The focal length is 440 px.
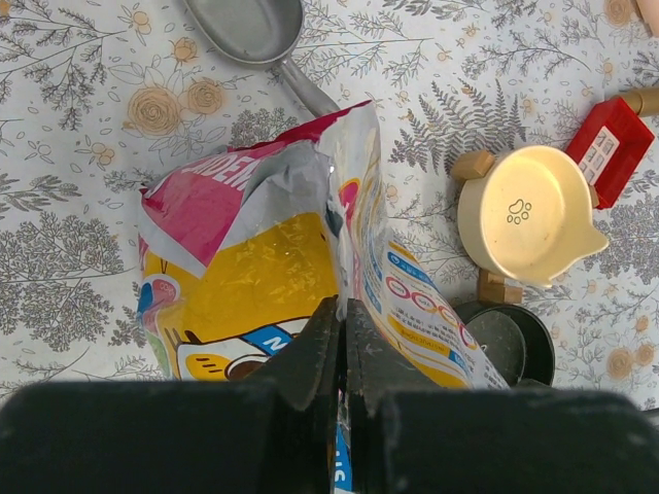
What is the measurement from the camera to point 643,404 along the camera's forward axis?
52.0 centimetres

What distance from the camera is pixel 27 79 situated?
0.34 metres

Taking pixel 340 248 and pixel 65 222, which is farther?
pixel 65 222

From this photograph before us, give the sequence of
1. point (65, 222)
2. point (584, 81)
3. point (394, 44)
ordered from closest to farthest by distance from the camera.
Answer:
point (65, 222)
point (394, 44)
point (584, 81)

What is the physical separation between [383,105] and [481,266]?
18.0 cm

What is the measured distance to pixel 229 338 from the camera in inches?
7.05

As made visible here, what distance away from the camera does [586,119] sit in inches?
18.37

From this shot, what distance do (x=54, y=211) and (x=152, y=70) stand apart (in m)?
0.13

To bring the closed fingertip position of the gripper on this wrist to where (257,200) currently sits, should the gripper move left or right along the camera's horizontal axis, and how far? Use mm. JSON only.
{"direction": "left", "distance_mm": 29}

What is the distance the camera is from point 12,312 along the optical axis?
13.46 inches

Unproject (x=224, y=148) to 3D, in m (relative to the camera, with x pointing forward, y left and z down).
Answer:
(0.375, 0.087, -0.082)

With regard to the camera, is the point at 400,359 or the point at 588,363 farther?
the point at 588,363

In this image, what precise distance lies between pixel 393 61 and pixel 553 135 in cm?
19.4

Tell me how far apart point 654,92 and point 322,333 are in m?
0.54

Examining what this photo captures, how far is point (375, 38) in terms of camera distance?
40.4 cm

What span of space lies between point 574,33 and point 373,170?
41.3cm

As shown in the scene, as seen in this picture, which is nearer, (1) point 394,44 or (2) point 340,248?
(2) point 340,248

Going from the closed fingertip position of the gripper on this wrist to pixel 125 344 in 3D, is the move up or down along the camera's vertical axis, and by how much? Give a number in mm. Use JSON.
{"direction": "down", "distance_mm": 59}

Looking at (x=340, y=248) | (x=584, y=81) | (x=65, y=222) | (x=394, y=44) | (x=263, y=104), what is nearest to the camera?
(x=340, y=248)

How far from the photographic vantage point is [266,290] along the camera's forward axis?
0.17 m

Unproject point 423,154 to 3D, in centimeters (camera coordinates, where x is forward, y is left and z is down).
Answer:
(42.4, -9.1, -8.9)

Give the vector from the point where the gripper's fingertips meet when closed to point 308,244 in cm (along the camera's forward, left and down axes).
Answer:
(0.5, 1.2, -2.1)

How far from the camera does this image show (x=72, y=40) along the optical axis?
0.34 metres

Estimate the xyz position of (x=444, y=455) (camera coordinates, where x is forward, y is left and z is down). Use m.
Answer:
(0.030, -0.008, 0.015)

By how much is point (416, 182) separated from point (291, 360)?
0.35 m

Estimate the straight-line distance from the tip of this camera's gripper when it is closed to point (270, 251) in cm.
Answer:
3.4

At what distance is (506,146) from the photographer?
0.45 m
